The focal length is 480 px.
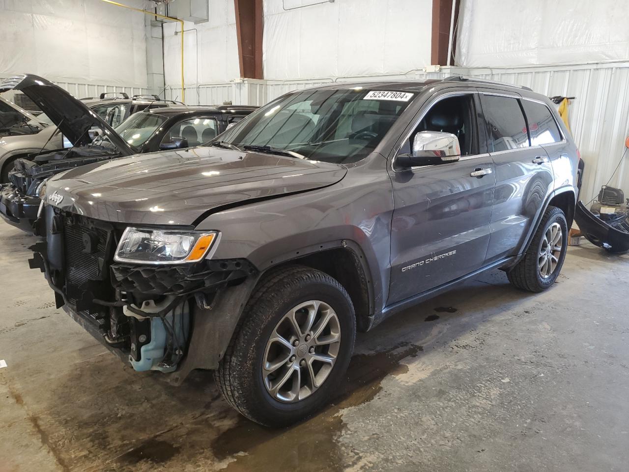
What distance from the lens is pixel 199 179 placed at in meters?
2.29

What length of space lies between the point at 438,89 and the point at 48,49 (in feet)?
48.9

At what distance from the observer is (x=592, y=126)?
7383 mm

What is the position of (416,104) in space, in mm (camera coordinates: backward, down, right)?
(-2914, -795, 619)

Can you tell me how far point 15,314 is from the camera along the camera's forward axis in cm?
372

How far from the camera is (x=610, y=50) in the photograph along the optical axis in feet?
22.7

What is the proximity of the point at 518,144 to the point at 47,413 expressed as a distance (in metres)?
3.61

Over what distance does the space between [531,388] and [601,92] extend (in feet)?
19.8

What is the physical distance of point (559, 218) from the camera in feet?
14.3

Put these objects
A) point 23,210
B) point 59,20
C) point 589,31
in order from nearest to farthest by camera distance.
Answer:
point 23,210
point 589,31
point 59,20

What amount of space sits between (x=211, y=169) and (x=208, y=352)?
0.93m

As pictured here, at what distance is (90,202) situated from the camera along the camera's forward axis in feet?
6.97

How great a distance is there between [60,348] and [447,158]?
9.09 feet

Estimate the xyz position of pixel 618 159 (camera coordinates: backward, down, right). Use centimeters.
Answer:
(-717, -115, 455)

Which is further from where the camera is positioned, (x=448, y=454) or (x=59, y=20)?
(x=59, y=20)

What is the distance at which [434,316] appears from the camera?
388 centimetres

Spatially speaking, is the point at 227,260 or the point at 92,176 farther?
the point at 92,176

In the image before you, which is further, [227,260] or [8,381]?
[8,381]

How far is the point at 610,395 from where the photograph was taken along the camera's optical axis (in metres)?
2.84

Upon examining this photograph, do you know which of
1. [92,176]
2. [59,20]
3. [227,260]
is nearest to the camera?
[227,260]

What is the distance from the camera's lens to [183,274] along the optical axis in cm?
195

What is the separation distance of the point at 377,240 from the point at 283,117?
4.39ft

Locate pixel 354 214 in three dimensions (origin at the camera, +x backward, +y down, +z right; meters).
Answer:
(-2.45, -0.11, 0.20)
